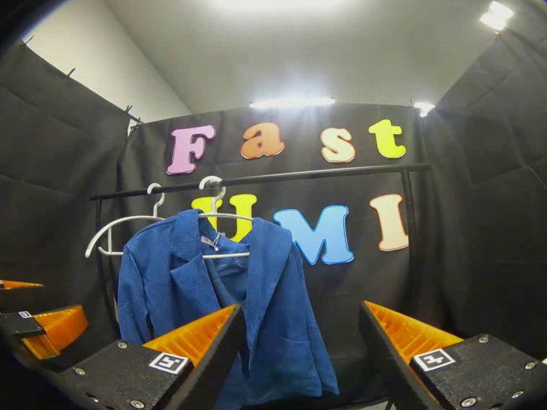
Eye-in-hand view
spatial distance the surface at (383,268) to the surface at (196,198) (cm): 97
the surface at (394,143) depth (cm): 112
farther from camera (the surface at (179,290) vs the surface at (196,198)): surface at (196,198)
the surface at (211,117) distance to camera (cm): 126
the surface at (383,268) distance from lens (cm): 92
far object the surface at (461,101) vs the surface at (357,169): surface at (461,101)
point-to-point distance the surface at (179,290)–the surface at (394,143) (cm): 126
